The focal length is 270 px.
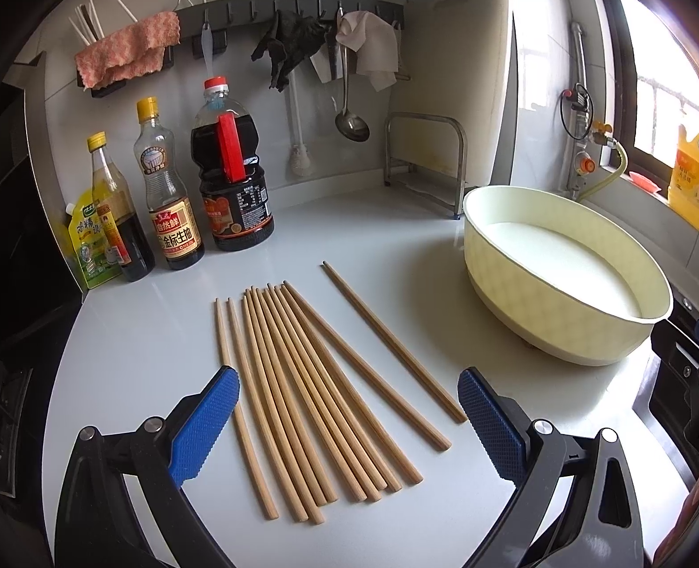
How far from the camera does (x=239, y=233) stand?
0.37 metres

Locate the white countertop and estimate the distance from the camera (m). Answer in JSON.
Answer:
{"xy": [136, 341], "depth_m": 0.241}

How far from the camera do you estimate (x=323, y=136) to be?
0.47 m

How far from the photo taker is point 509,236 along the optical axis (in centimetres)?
32.7

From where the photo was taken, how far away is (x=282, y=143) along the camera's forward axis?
17.73 inches

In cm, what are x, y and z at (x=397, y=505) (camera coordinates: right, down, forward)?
(3.0, 13.5, 12.4)

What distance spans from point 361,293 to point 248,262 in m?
0.17

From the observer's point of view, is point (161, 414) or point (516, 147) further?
point (516, 147)

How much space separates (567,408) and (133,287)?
0.56m

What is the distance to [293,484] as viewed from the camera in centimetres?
13.6

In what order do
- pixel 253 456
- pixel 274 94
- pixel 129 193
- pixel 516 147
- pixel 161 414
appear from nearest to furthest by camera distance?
pixel 253 456 → pixel 161 414 → pixel 129 193 → pixel 516 147 → pixel 274 94

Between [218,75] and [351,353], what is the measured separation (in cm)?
48.6

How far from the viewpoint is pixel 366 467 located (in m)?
0.14

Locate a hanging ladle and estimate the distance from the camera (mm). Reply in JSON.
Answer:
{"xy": [351, 124], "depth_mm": 427}

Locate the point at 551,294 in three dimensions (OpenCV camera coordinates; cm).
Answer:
(14.7, 0.7, 15.8)

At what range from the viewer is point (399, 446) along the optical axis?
15.8 centimetres

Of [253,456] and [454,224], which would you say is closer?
[253,456]

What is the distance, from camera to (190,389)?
197mm

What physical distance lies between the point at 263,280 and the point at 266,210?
0.13 metres
